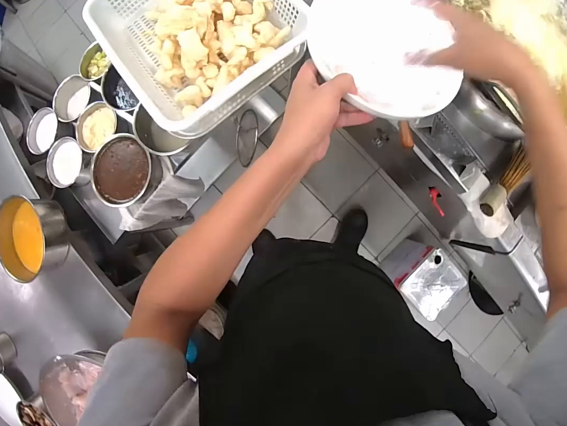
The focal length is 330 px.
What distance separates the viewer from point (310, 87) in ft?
1.11

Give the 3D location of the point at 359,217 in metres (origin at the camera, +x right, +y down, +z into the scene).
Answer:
(0.366, 0.024, 1.553)

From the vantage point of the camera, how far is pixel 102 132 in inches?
28.24

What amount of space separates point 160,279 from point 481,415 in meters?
0.34

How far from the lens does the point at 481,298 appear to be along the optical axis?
132.8 centimetres

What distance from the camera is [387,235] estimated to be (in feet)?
5.05

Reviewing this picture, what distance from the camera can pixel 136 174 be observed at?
66.4cm

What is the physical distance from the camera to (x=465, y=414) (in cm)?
18.7

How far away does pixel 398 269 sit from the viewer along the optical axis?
4.372 feet

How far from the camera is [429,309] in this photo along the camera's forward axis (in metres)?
1.22

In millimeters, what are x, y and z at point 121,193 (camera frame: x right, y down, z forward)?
(-362, -40, 661)

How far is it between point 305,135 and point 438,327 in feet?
5.35

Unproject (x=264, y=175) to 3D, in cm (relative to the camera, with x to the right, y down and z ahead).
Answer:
(-2.0, -3.8, 33.0)

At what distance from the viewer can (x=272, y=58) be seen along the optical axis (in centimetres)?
51.3

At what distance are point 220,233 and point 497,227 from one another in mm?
775
